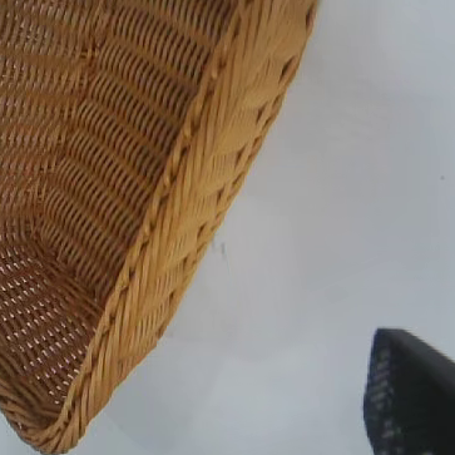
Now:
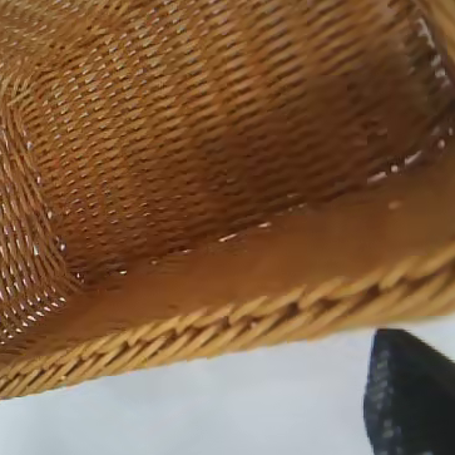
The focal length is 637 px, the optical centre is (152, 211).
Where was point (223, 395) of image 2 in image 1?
[221, 433]
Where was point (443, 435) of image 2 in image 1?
on the gripper
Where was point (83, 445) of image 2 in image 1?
out of view
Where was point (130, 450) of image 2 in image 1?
out of view
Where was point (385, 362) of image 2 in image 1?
on the gripper
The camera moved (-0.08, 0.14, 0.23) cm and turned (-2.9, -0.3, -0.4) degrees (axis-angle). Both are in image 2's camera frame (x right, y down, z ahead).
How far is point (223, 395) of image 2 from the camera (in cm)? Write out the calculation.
In image 1: (221, 433)
Lens distortion: small
Without the rotation = (221, 433) rotated by (2.9, 0.3, 0.4) degrees = (222, 398)
Parallax in y = 398 - 395 = 3 px, too small to triangulate
Depth by eye ≈ 33.0 cm
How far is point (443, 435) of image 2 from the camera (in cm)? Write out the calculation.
In image 1: it moves with the camera, so can't triangulate
Depth by eye ≈ 9.4 cm
